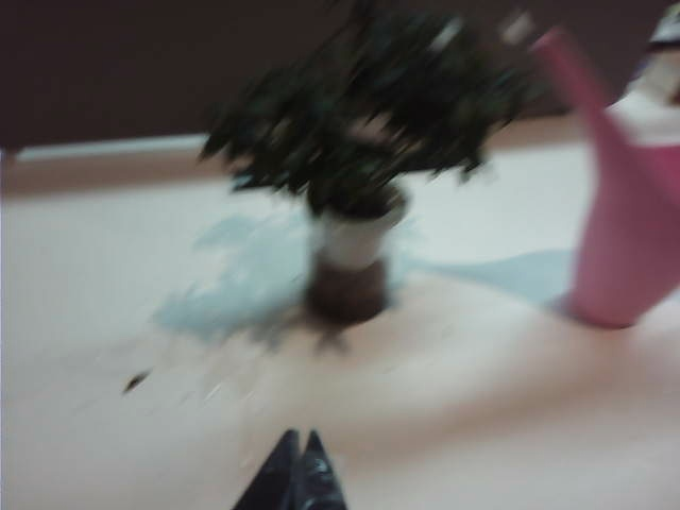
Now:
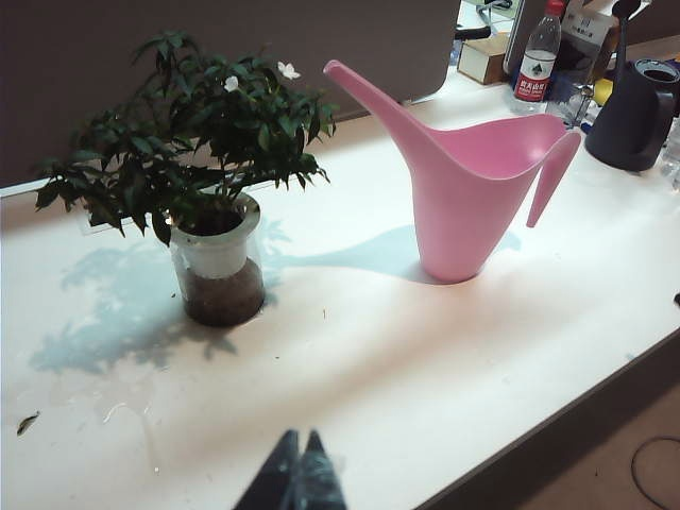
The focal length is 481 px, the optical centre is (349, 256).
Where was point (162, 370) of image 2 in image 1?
[272, 355]
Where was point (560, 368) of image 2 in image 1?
out of view
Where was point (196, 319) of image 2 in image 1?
[314, 308]
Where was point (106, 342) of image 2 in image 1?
[226, 311]
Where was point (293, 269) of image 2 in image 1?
[422, 274]
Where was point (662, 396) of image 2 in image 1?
out of view
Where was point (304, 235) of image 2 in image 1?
[438, 239]
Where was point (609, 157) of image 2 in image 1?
out of view
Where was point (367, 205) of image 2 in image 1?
[512, 219]
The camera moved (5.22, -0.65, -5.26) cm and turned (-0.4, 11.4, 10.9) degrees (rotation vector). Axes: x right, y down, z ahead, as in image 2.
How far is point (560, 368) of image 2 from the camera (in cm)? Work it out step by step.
In image 1: out of view, so can't triangulate
Estimated depth ≈ 58.0 cm
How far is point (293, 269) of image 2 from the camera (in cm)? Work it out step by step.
In image 1: (422, 274)
Lens distortion: small
Without the rotation = (422, 274) rotated by (0.4, -11.4, -10.9) degrees = (328, 266)
Shift in x = 328 - 293 = 35 px
Pixels from centre = 328 - 349 = -21 px
Depth = (focal length · move right - pixels from centre · move ahead) / shift = (481 · 5.22 - (-21) · (-5.26)) / 35 = (2510.82 - 110.46) / 35 = 2400.36 / 35 = 68.6 cm
